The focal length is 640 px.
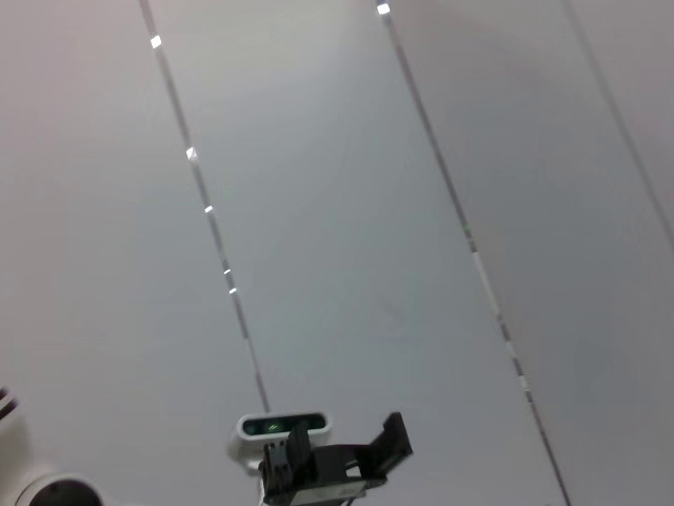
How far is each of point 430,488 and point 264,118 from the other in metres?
0.632

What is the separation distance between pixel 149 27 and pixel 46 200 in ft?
1.071

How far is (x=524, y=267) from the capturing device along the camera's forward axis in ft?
3.369

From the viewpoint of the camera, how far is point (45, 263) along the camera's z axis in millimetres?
921

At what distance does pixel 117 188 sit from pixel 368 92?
441mm

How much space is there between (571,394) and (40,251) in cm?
81.2

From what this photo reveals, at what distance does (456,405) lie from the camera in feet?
3.261

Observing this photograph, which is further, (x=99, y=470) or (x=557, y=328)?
(x=557, y=328)

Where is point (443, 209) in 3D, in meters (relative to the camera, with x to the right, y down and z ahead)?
(0.167, -0.076, 1.070)

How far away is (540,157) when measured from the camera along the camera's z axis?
3.374ft

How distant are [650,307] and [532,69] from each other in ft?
1.365

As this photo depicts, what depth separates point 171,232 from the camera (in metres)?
0.968

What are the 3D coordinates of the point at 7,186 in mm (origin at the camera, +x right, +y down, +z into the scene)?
(-488, -99, 934)

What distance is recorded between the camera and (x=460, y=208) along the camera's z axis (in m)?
1.074

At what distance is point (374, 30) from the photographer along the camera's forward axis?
1125mm

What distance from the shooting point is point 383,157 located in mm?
1071

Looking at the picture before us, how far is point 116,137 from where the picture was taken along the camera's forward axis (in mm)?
984

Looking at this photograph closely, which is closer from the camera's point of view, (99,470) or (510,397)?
(99,470)

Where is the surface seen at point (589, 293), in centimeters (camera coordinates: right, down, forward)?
(37.2, 5.9, 97.6)

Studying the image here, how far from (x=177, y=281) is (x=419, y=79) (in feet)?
1.764
